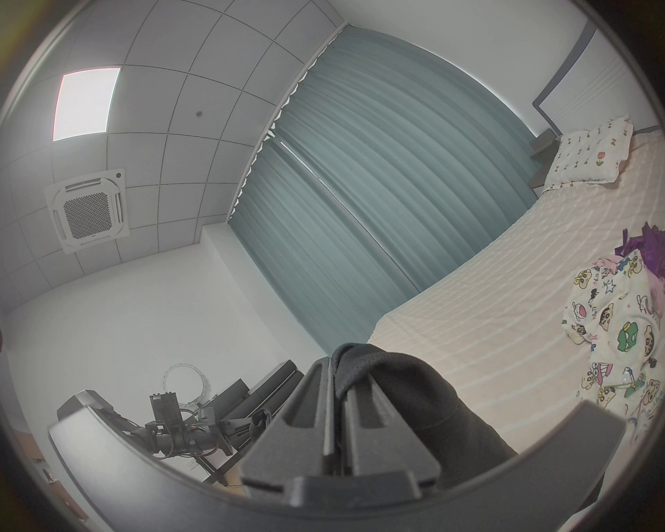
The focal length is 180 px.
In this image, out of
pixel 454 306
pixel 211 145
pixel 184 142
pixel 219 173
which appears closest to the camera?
pixel 454 306

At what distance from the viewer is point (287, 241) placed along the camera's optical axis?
7.296 feet

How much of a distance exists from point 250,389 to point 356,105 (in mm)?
3244

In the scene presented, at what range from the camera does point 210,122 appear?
131.8 cm

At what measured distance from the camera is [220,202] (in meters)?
2.367

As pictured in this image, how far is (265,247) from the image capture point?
2.462 meters

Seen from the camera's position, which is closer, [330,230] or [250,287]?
[330,230]

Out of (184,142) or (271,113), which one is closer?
(184,142)

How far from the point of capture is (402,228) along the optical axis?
4.935 feet

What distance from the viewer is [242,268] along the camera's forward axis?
98.05 inches

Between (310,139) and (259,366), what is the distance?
282.9 centimetres

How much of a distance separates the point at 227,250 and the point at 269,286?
852mm

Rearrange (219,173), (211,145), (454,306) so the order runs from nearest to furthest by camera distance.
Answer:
(454,306) → (211,145) → (219,173)

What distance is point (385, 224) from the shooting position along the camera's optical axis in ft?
5.158

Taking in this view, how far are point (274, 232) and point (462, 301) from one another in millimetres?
2175

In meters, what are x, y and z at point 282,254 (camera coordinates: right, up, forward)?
(-0.650, 0.156, 2.330)

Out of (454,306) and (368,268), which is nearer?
(454,306)

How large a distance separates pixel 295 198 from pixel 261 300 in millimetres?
1431

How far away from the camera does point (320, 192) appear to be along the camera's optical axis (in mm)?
1799

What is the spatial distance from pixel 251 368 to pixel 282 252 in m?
1.595

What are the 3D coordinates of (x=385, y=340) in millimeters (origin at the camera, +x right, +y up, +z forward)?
(325, -451, 1023)

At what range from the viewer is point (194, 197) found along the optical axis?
192.5cm

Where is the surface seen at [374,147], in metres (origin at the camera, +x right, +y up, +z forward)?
(0.384, 1.063, 1.402)
